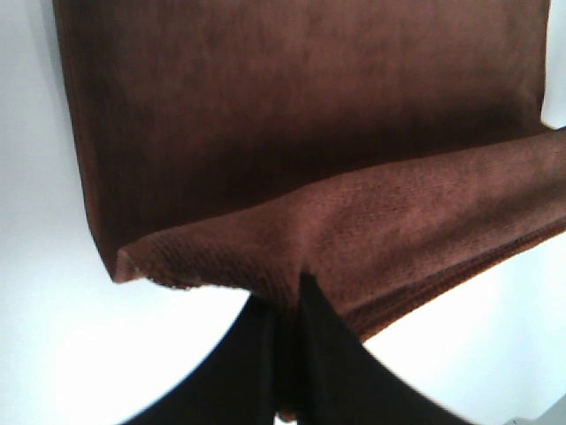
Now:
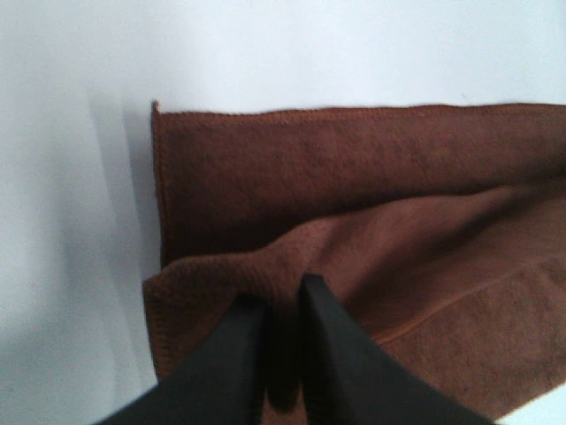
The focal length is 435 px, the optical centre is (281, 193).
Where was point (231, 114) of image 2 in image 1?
out of view
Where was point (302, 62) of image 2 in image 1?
out of view
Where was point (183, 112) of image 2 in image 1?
out of view
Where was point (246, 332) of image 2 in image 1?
on the gripper
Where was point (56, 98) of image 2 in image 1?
out of view
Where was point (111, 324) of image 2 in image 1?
out of view
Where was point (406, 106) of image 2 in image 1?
out of view
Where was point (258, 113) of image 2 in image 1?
out of view
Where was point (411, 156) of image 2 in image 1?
out of view
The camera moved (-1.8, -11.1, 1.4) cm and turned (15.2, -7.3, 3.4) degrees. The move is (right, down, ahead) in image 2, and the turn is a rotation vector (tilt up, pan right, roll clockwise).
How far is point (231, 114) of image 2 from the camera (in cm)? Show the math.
In image 1: out of view, so can't triangulate
Depth: about 17.5 cm
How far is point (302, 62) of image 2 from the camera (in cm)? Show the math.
In image 1: out of view, so can't triangulate
Depth: about 19.3 cm
